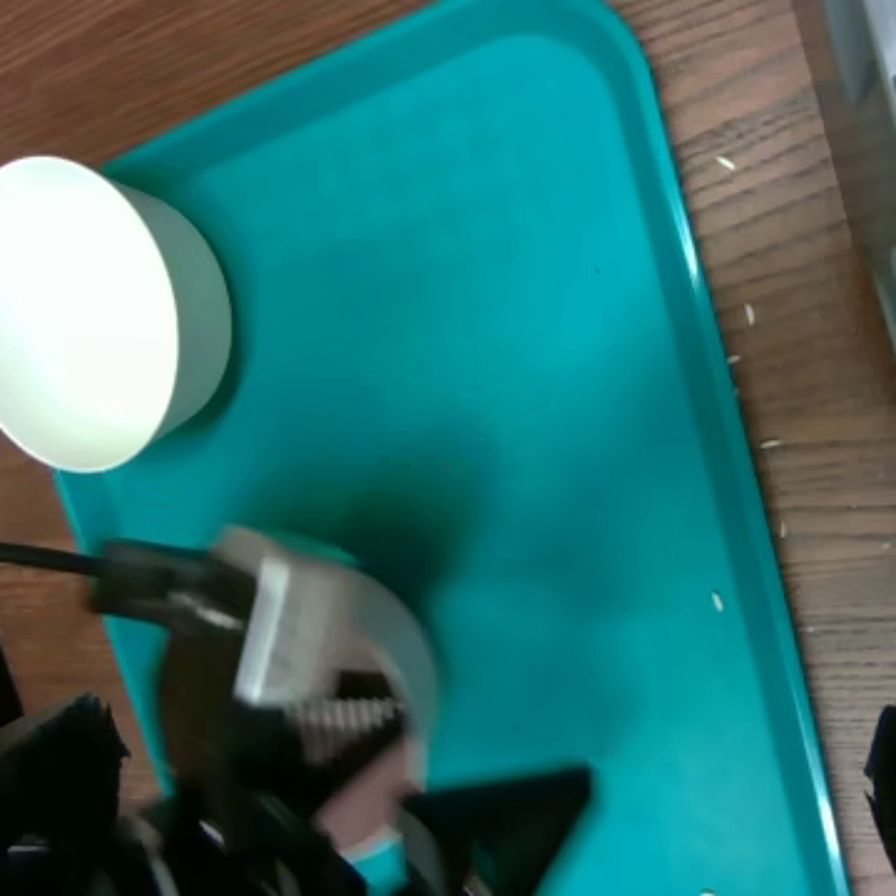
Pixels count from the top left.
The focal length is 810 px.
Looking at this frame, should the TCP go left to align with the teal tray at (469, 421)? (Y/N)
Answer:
Y
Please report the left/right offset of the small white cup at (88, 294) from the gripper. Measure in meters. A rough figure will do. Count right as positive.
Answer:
-0.18
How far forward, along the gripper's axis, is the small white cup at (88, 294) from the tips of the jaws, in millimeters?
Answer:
271
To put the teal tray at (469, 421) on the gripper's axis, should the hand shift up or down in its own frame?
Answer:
down
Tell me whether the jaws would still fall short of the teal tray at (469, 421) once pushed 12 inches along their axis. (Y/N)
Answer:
N
